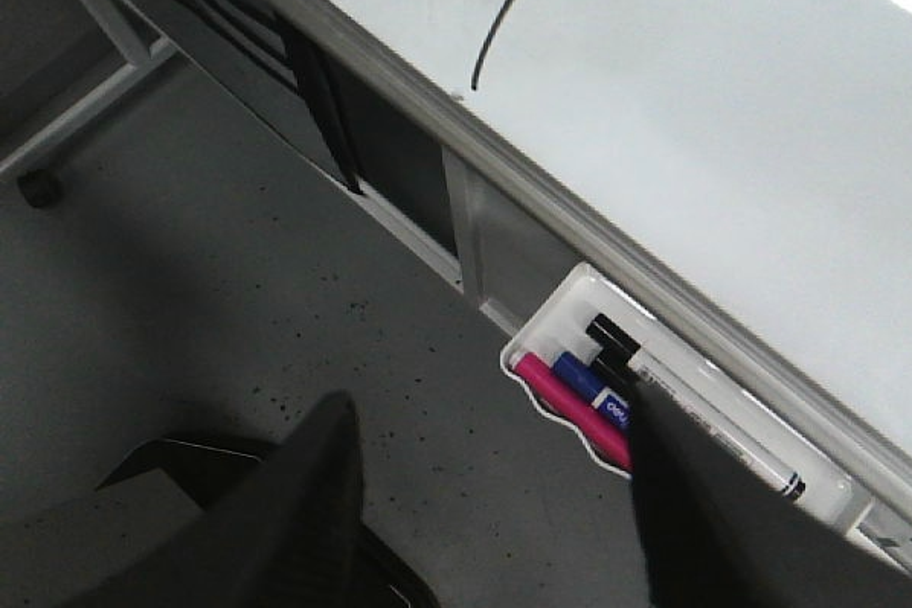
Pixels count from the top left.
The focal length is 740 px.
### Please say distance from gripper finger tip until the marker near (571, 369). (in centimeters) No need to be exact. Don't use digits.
thirty-two centimetres

